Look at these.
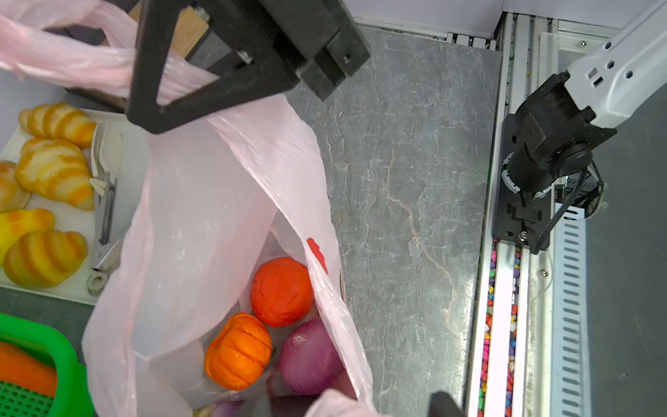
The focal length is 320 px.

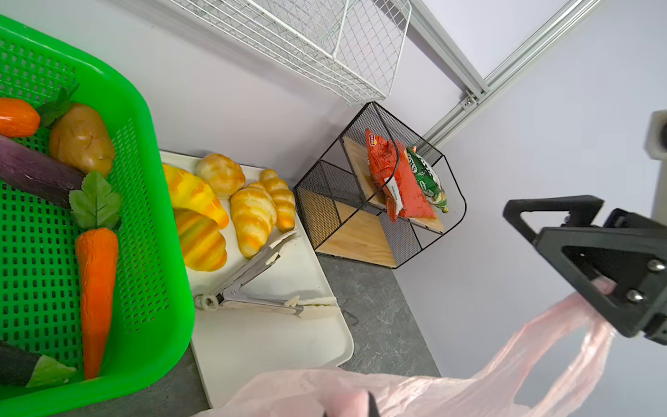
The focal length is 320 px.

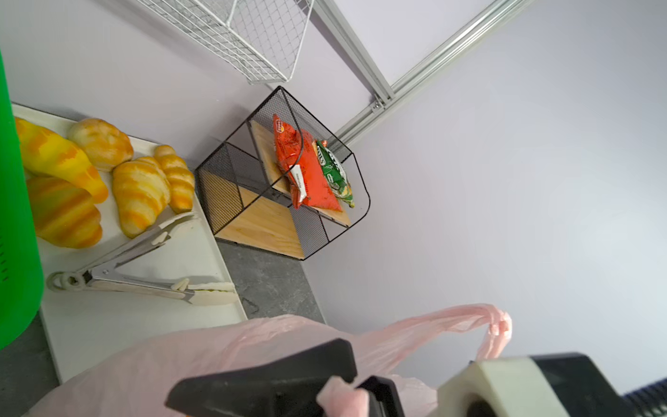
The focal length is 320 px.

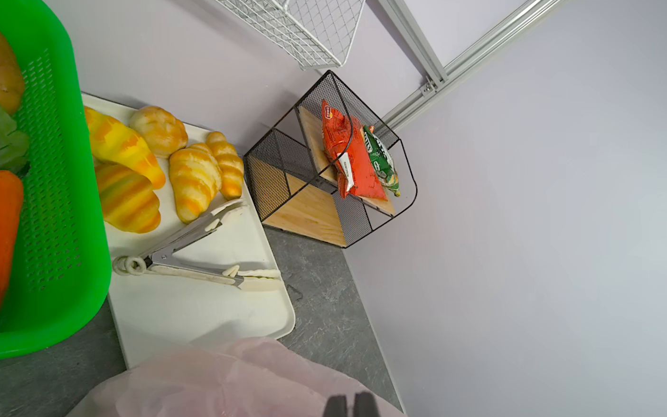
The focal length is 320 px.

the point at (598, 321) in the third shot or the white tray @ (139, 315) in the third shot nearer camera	The white tray @ (139, 315) in the third shot.
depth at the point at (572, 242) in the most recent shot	624 mm.
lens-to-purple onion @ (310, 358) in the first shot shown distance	321 mm.
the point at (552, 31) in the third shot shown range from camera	715 mm.
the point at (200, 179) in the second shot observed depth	489 mm.
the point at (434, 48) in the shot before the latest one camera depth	792 mm.
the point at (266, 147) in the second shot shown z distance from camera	647 mm.
